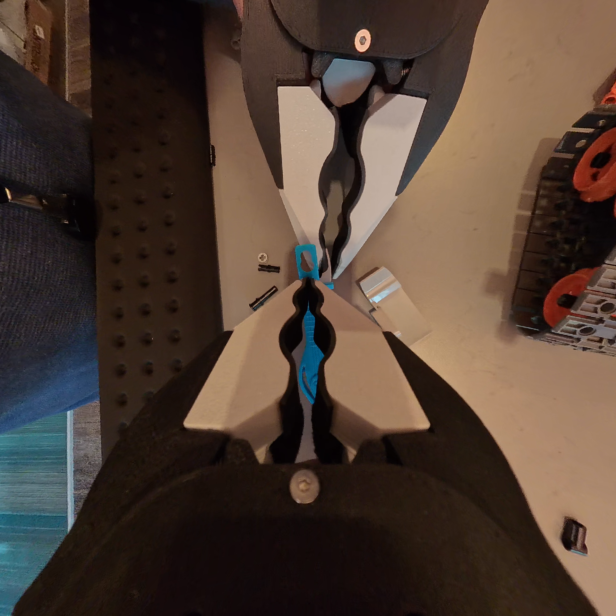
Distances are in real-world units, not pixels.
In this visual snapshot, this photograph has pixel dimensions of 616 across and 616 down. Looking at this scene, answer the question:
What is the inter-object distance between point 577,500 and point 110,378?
31.5cm

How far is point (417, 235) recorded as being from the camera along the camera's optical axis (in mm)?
181

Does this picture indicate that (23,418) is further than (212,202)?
Yes

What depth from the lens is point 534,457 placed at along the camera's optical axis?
0.158 meters

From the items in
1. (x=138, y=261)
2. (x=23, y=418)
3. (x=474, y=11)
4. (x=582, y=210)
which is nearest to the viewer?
(x=474, y=11)

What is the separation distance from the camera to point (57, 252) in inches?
6.94

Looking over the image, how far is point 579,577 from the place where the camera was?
5.89 inches

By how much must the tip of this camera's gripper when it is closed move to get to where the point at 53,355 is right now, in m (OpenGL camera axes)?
(-0.190, -0.050, -0.040)

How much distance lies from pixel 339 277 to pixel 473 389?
0.375 feet

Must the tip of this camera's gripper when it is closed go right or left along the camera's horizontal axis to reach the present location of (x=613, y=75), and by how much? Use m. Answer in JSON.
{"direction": "right", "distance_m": 0.194}

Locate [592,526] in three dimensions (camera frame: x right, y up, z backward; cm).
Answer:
(16.5, -12.7, -15.0)

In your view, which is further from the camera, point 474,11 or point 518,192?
point 518,192

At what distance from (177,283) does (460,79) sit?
194 mm

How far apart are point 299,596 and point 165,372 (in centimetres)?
17.9

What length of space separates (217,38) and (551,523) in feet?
1.401

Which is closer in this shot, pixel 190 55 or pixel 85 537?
pixel 85 537

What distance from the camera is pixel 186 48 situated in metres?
0.208

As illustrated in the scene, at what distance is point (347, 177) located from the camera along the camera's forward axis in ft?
0.632

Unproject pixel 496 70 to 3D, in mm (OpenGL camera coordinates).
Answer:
(130, 164, -178)

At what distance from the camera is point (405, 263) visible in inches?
7.11

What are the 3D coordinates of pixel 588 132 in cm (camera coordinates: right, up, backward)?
(16.3, 10.2, -15.0)

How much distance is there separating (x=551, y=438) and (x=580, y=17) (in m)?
0.273

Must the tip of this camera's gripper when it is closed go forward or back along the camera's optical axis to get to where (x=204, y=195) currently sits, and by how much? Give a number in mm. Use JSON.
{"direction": "forward", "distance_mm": 49}

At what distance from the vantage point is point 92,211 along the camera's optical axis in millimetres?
204

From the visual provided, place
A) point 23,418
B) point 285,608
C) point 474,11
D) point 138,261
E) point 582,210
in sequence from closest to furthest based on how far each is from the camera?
point 285,608
point 474,11
point 582,210
point 138,261
point 23,418

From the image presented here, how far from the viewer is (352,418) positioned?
67 millimetres

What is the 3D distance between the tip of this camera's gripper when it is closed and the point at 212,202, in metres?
0.117
